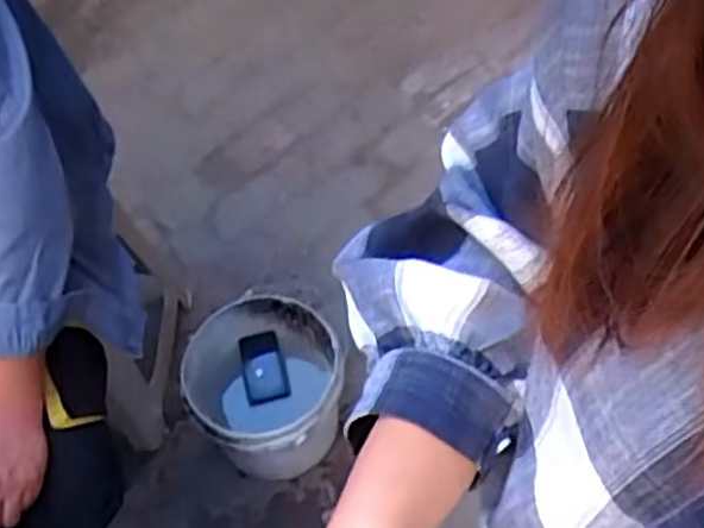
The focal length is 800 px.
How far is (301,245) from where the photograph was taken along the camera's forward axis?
174.8cm

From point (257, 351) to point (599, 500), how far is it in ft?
4.120

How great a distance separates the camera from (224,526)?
140.7 centimetres

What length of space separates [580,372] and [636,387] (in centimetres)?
2.5

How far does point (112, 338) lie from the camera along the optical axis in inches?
43.07

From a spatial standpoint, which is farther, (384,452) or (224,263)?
(224,263)

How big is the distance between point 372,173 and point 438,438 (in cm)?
141.4

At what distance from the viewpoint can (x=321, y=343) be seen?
141.1cm

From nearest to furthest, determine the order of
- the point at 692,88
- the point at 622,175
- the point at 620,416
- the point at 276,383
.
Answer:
the point at 692,88
the point at 622,175
the point at 620,416
the point at 276,383

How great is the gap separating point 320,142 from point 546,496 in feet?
5.141

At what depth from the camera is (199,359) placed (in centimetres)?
139.7

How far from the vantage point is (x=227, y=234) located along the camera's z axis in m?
1.696

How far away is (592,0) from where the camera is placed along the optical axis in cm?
26.5

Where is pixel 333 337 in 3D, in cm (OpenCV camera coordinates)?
(-3.1, 12.4, 135.3)

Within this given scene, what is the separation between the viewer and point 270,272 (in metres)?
1.712

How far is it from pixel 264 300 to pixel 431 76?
829mm

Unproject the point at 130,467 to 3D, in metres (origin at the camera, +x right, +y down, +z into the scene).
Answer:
(-0.398, 0.366, 1.432)

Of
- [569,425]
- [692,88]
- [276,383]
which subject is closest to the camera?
[692,88]

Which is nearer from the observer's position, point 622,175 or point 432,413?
point 622,175

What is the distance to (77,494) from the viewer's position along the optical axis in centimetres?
98.2

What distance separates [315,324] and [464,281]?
103.1 centimetres

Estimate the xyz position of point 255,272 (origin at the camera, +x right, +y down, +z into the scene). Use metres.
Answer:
(-0.207, 0.019, 1.705)

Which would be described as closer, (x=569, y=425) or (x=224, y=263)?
(x=569, y=425)
